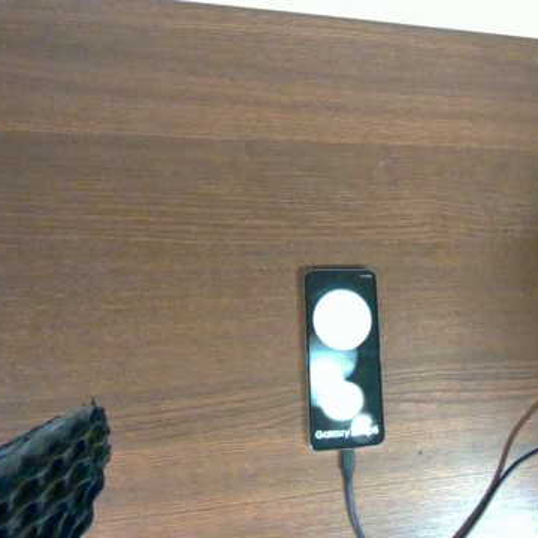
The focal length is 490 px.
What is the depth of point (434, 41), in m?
0.556
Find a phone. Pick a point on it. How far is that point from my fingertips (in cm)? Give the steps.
Where the fingertips would meet: pixel (336, 441), depth ~ 9.5 cm
Phone: pixel (342, 334), depth ~ 46.0 cm
Ahead = object depth - fingertip depth = 46.0 - 9.5 = 36.5 cm
Right of the fingertips ~ 0.3 cm
Down from the fingertips ~ 2.7 cm
Distance = sqrt(ahead**2 + right**2 + down**2) = sqrt(36.5**2 + 0.3**2 + 2.7**2) = 36.6 cm
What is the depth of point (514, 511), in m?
0.475
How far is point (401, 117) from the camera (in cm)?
52.7
